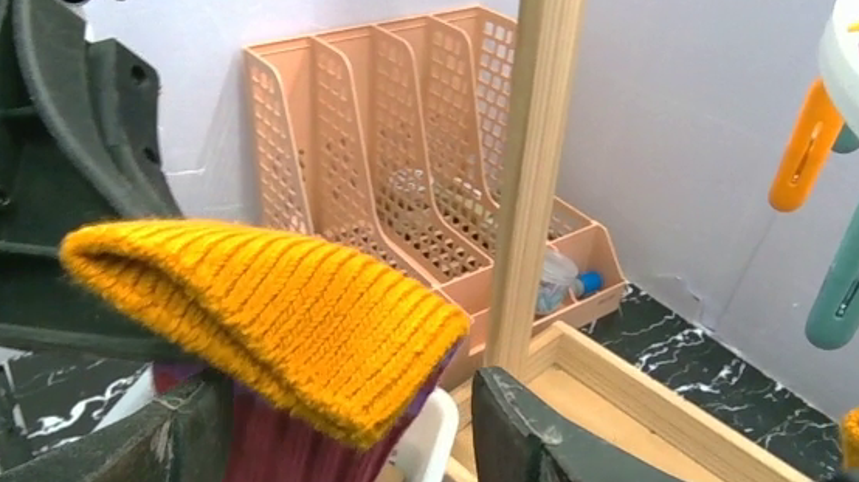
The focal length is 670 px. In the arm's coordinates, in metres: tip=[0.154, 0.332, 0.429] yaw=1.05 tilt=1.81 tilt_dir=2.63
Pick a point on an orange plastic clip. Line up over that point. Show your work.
Orange plastic clip: at (819, 126)
Going straight down, the gripper lands at: (348, 379)
Error right in the picture ≈ 0.183 m
Error up in the picture ≈ 0.144 m
Picture right, in the arm's axes = (cos(yaw), sin(yaw)) = (cos(1.05), sin(1.05)) = (0.498, 0.867)
Picture up, in the arm's axes = (-sin(yaw), cos(yaw)) = (-0.867, 0.498)
Move = error right × picture right + error up × picture up = 0.183 × (0.498, 0.867) + 0.144 × (-0.867, 0.498) = (-0.034, 0.230) m
Target = tip + move = (0.154, 0.332) + (-0.034, 0.230) = (0.120, 0.562) m
Distance to move = √((-0.034)² + 0.230²) = 0.232 m
Lined up before moving (within 0.02 m)? 0.232 ≥ 0.02, so no
